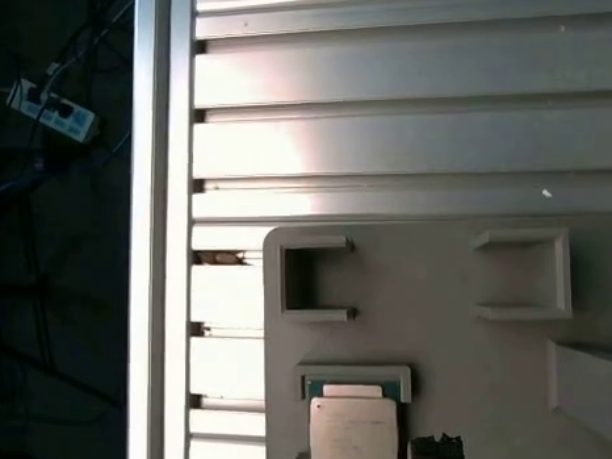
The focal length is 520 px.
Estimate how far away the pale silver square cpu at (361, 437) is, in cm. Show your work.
True size ≈ 4.1 cm
Opposite edges: (310, 437), (397, 437)
Size in the image = 397 - 310 = 87 px
Depth = focal length · true size / size in the image = 520 · 4.1 / 87 = 24.5 cm
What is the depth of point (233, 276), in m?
0.274
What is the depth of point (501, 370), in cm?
24.2
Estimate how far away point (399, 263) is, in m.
0.251
